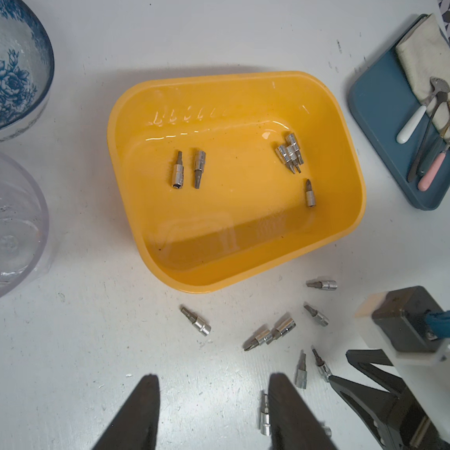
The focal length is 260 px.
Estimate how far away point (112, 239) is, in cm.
25.0
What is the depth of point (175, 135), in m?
0.290
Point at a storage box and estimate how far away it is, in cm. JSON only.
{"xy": [234, 223], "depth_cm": 30.0}
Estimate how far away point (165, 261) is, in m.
0.262
